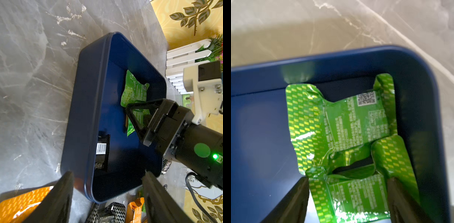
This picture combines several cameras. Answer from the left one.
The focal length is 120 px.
Prompt: Straight-line distance, gripper fingertips to the barcode at (101, 153)? Roughly is fine.
Response: 10 centimeters

